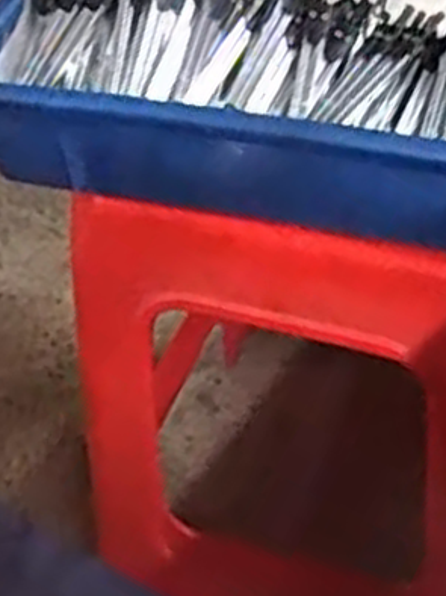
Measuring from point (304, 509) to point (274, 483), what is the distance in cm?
3.9

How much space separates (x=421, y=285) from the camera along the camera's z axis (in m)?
0.54

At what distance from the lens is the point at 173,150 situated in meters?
0.54

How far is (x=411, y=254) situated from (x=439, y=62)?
0.10 meters

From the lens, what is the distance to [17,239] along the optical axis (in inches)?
48.16

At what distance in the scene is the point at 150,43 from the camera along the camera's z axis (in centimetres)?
57.0

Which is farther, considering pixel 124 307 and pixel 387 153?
pixel 124 307

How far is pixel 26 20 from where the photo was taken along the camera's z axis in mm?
594

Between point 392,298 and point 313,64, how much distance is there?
0.419ft

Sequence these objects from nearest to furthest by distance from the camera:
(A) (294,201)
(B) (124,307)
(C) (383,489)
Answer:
(A) (294,201), (B) (124,307), (C) (383,489)

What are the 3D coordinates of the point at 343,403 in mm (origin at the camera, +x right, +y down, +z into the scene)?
(120, 104, 1067)

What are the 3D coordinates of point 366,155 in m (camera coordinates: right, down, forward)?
(0.067, -0.067, 0.499)

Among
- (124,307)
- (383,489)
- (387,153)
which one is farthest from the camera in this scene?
(383,489)

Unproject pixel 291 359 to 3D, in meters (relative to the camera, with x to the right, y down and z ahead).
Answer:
(0.069, 0.061, 1.091)

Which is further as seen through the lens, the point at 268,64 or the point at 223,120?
the point at 268,64

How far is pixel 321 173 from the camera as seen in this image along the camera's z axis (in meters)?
0.52

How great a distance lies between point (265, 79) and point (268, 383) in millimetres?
564

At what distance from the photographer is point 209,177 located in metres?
0.55

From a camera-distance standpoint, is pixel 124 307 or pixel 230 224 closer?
pixel 230 224

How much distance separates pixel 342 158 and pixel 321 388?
0.60 metres

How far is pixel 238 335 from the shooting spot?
110.9cm

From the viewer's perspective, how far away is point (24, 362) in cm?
111.8

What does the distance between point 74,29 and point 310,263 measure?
0.18 metres
